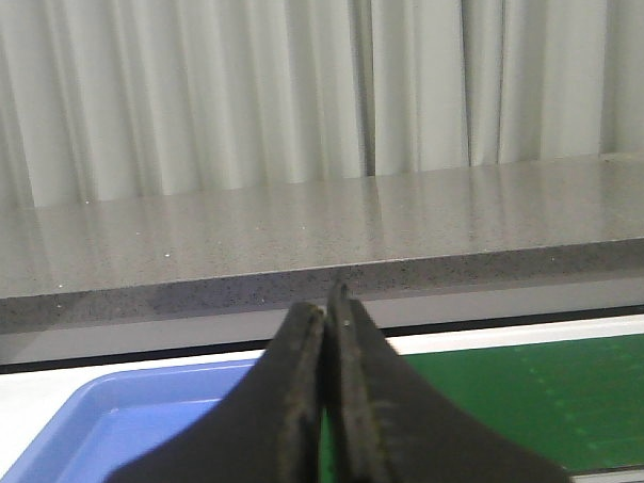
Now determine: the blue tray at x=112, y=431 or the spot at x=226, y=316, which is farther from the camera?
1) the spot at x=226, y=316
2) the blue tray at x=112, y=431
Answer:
1)
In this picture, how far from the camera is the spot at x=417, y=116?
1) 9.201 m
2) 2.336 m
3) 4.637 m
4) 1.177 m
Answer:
4)
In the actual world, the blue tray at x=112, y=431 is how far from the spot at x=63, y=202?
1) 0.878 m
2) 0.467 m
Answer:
1)
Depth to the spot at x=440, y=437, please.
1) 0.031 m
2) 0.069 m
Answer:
2)
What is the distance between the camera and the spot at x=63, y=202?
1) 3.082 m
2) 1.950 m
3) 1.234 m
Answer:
3)
